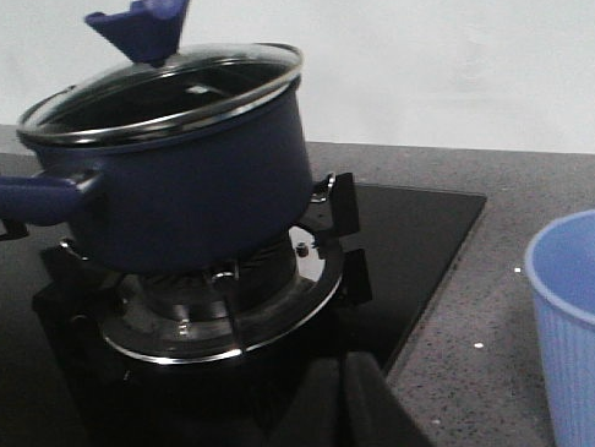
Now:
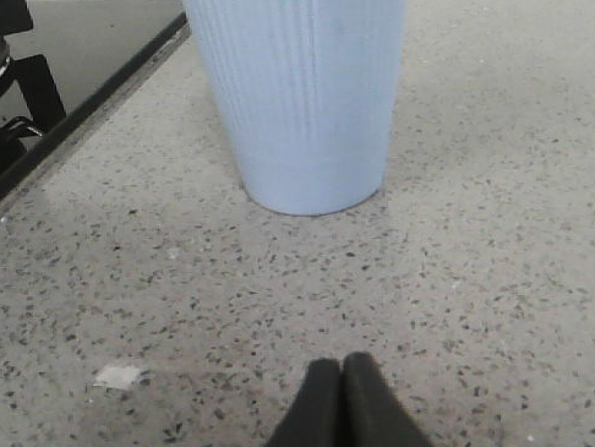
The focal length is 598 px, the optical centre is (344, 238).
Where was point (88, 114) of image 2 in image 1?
[409, 333]
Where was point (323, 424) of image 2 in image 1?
on the gripper
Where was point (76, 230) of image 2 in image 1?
out of view
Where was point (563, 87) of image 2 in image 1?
out of view
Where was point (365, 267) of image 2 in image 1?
out of view
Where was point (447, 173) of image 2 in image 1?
out of view
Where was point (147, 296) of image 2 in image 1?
out of view
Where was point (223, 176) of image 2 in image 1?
[535, 436]
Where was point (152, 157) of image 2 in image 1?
[470, 397]
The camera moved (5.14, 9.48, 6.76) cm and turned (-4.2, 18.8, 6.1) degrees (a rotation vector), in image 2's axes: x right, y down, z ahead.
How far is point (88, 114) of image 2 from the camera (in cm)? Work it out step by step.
Match in image 1: (409, 333)
Lens distortion: small
Without the rotation = (409, 333) rotated by (4.2, -18.8, -6.1) degrees = (219, 292)
Shift in y = 292 - 114 = 178 px
Pixels from centre = 292 - 238 = 54 px
Depth = (focal length * move down - pixels from centre * move ahead) / shift = (598 * 9.48 - 54 * 6.76) / 178 = (5669.04 - 365.04) / 178 = 5304 / 178 = 29.8 cm
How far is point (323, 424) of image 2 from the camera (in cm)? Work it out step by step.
Match in image 1: it moves with the camera, so can't triangulate
Depth by eye ~ 8.7 cm
